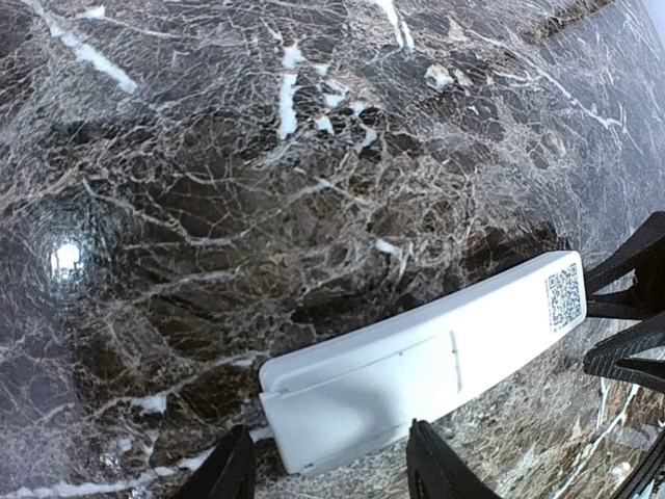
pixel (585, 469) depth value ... 176 mm
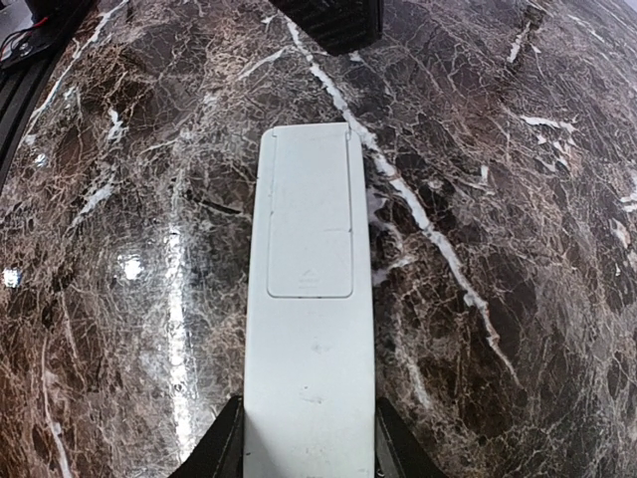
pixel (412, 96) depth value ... 155 mm
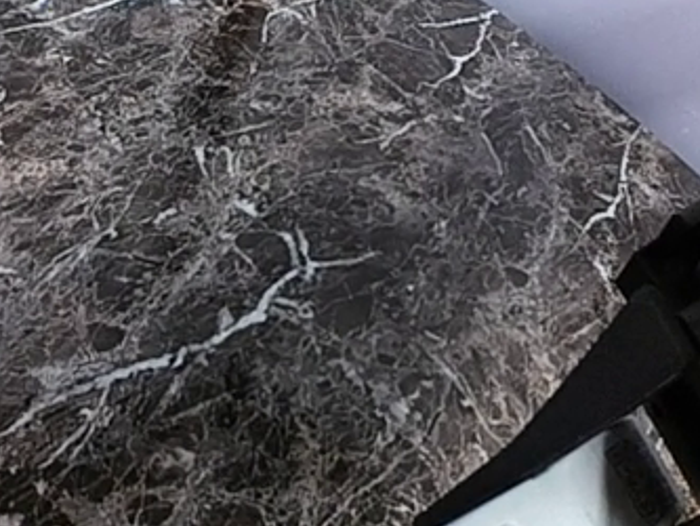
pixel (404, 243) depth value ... 419 mm
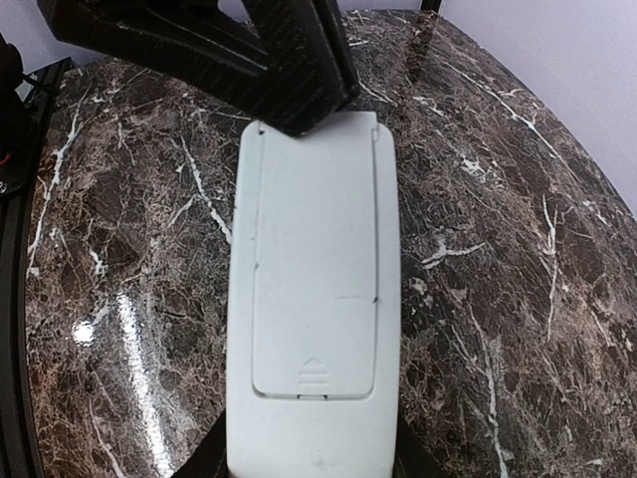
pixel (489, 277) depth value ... 266 mm
